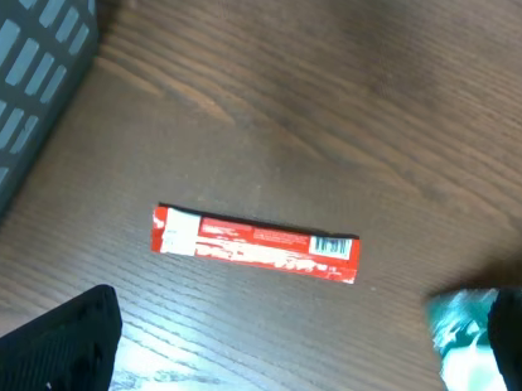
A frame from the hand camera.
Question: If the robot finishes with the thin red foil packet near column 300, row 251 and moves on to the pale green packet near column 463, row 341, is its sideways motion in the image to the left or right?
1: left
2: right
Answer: 2

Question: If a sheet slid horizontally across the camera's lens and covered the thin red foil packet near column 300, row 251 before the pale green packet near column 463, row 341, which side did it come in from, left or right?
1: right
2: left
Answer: 2

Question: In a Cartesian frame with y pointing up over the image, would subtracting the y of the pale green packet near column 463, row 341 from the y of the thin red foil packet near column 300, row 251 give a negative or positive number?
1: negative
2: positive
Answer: 2

